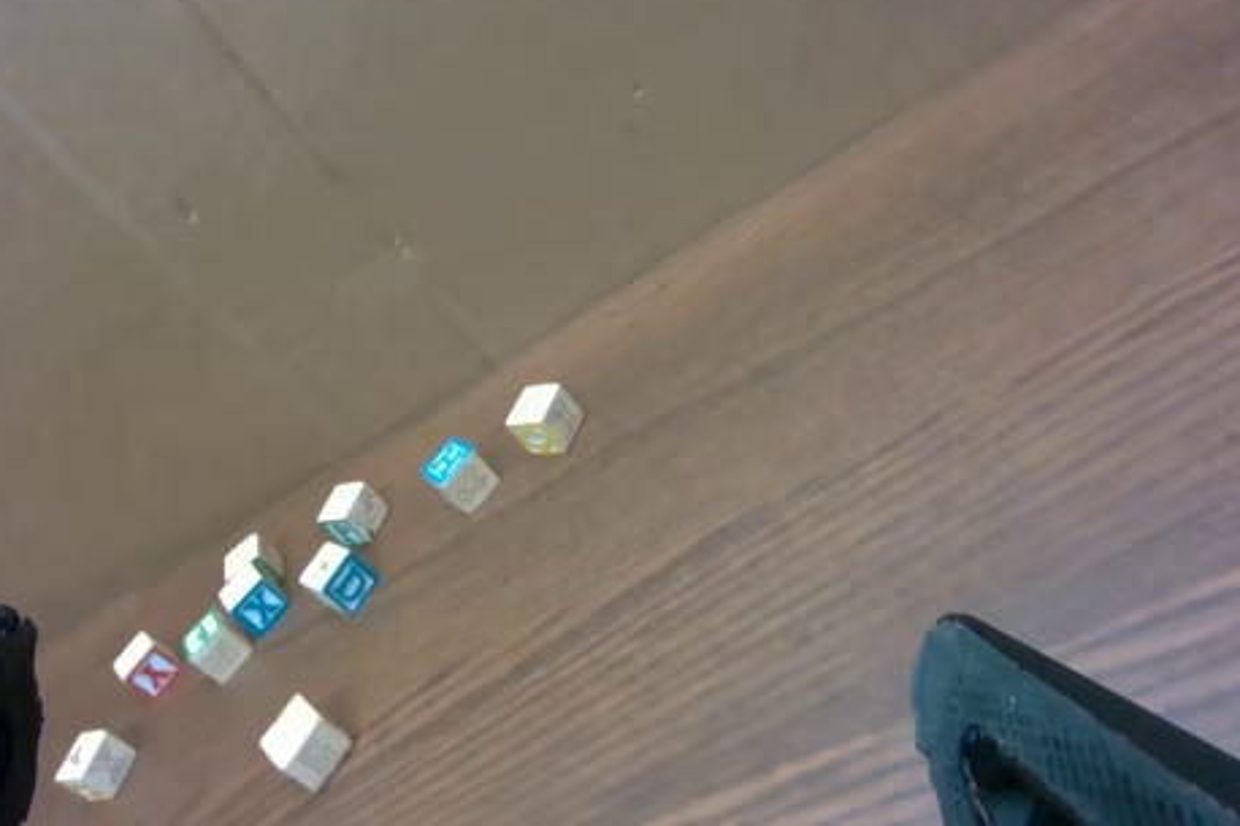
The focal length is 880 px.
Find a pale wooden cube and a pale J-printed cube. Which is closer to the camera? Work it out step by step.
Pale wooden cube: at (98, 762), depth ≈ 55.1 cm
Pale J-printed cube: at (307, 746), depth ≈ 44.0 cm
Depths: 44.0 < 55.1
Answer: pale J-printed cube
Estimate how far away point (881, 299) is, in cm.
46.0
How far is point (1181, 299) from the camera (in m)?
0.353
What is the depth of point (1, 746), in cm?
8.7
